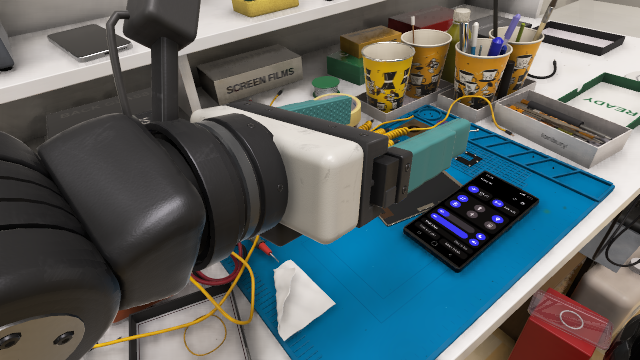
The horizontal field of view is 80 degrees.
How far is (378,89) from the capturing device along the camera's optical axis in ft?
2.08

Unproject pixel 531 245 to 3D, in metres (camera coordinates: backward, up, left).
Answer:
(-0.422, -0.072, -0.233)

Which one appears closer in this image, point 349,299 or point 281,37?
point 349,299

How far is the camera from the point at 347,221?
0.611 ft

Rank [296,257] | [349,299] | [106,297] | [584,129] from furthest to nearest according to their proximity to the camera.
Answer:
1. [584,129]
2. [296,257]
3. [349,299]
4. [106,297]

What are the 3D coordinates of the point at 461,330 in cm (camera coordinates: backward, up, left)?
(-34.8, -13.7, -12.9)

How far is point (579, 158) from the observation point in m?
0.53

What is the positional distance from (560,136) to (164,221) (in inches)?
22.66

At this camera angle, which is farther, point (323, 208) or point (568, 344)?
point (568, 344)

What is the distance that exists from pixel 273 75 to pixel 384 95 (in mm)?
250

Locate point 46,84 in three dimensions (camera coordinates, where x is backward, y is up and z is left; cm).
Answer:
(-45.7, 11.4, 32.6)

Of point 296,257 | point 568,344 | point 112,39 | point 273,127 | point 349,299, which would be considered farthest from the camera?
point 568,344

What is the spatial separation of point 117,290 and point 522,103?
0.67 m

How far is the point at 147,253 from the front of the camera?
128 mm

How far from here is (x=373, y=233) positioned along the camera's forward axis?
1.475ft

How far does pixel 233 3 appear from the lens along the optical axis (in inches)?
24.51

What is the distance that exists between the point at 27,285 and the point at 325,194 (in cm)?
10.8

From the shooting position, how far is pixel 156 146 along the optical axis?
0.15m

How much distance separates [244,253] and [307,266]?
2.88 inches

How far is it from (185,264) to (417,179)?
132 mm

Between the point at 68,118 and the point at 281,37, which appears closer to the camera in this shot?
the point at 68,118

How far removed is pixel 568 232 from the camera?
1.425 feet

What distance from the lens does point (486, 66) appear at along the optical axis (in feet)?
1.95
